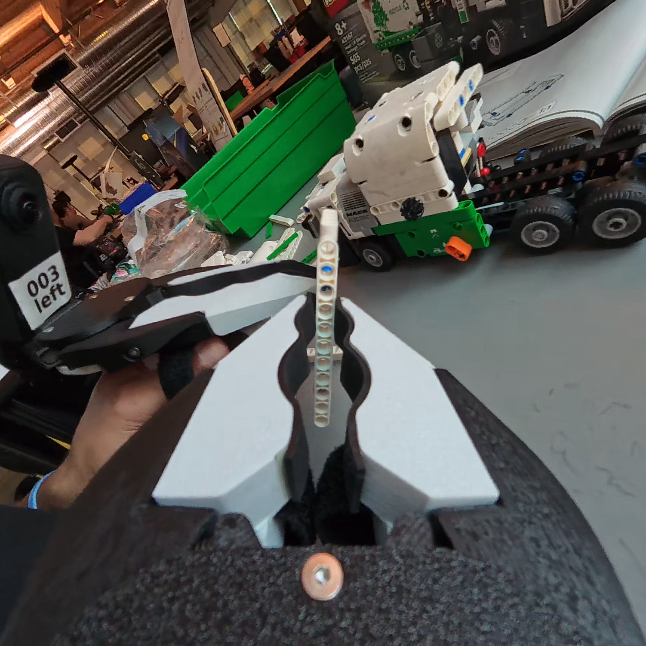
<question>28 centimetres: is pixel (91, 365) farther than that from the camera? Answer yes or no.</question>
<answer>no</answer>
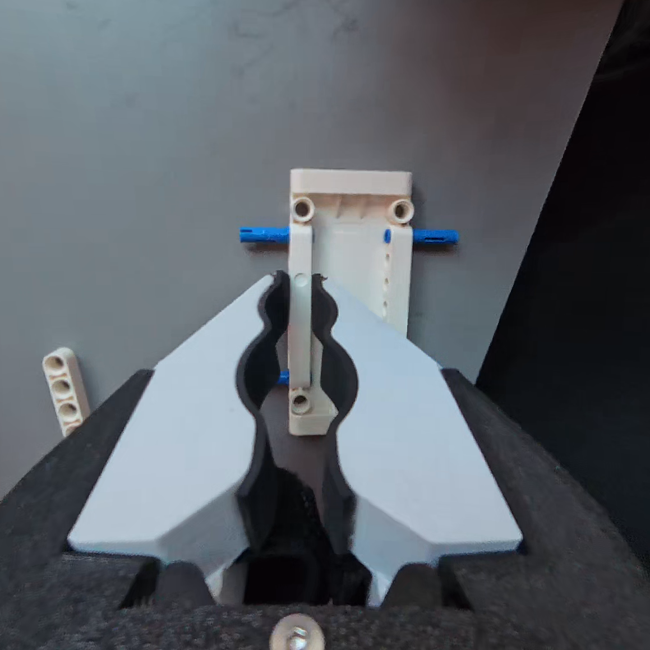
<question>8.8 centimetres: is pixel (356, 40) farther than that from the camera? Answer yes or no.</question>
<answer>yes</answer>
